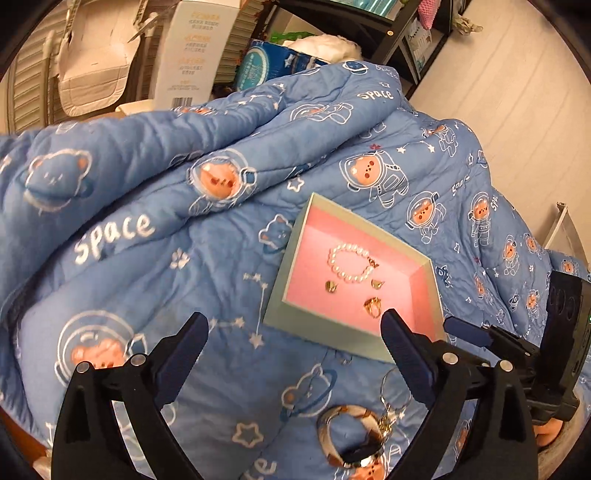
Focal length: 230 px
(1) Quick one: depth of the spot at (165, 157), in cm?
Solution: Estimated at 16.1 cm.
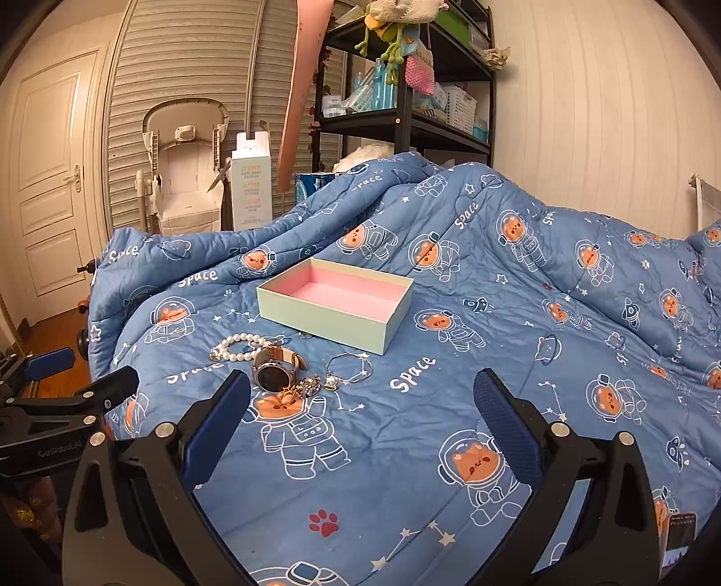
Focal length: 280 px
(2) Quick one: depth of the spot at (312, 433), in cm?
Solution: Estimated at 22.3 cm.
